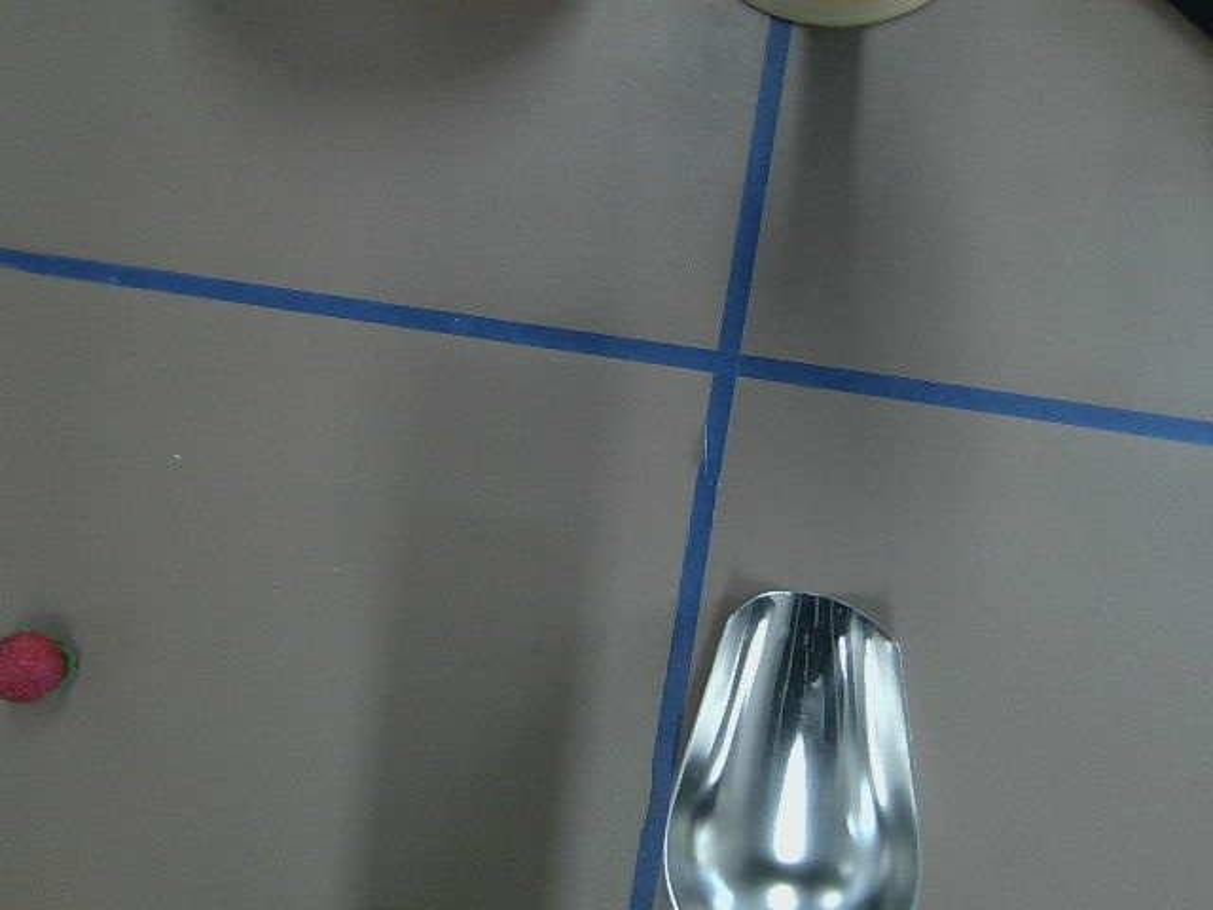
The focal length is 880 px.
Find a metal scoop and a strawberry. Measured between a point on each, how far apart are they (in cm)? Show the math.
Metal scoop: at (793, 816), depth ≈ 34.9 cm
Strawberry: at (35, 662), depth ≈ 38.0 cm
Offset across the image ≈ 32.7 cm
Depth offset = 38.0 - 34.9 = 3.1 cm
Distance = sqrt(offset across the image^2 + depth offset^2) = sqrt(32.7^2 + 3.1^2) = 32.8 cm
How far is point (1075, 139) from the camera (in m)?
0.382
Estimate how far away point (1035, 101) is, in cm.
38.5
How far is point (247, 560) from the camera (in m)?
0.398
